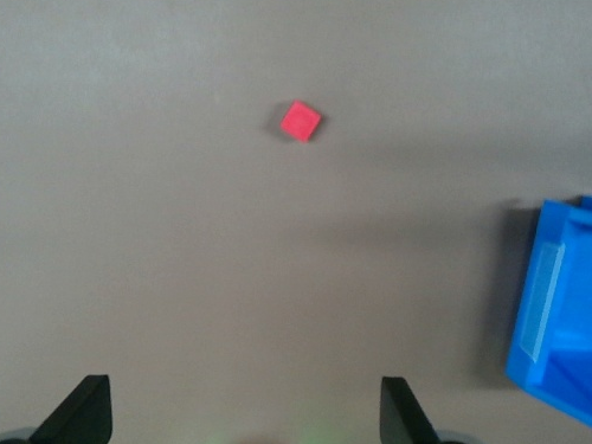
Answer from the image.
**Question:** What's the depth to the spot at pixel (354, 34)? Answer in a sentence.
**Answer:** As far as I can tell, the spot at pixel (354, 34) is 54.0 cm from the camera.

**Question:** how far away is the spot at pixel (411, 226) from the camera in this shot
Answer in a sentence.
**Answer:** The spot at pixel (411, 226) lies at roughly 59.8 cm from the camera.

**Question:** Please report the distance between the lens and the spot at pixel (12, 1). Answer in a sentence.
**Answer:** From the viewpoint of this photo, the spot at pixel (12, 1) is 51.5 cm away.

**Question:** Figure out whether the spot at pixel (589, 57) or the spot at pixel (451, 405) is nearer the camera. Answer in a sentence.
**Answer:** In the depth comparison of the spot at pixel (451, 405) and the spot at pixel (589, 57), the closer one is the spot at pixel (589, 57).

